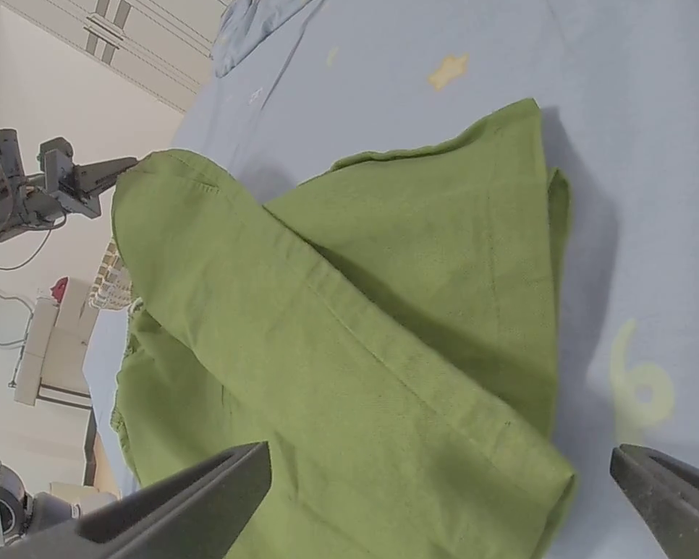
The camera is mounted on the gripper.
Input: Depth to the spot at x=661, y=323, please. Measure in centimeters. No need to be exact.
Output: 9 cm
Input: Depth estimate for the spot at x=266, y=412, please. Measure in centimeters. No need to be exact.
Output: 18 cm
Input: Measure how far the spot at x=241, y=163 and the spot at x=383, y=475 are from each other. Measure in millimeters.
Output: 433 mm
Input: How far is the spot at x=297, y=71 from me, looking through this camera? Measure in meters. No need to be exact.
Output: 0.47 m
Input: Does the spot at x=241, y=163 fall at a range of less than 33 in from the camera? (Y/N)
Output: Y
